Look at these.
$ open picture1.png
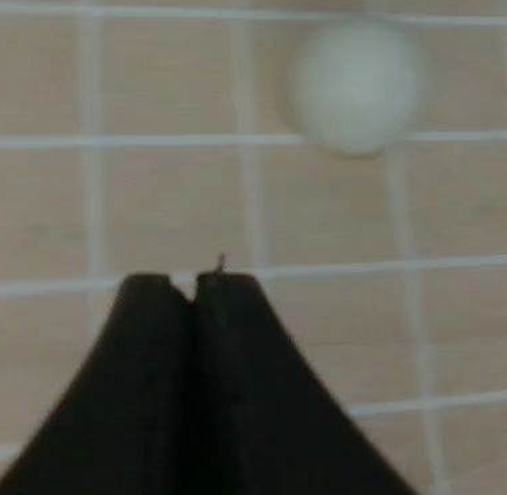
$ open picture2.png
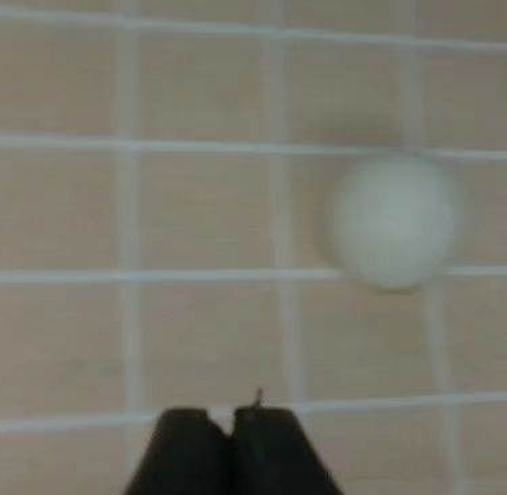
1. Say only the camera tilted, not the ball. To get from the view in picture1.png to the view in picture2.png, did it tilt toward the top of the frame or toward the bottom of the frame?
toward the top of the frame
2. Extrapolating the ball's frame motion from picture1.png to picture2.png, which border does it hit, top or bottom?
bottom
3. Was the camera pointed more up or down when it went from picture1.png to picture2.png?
up
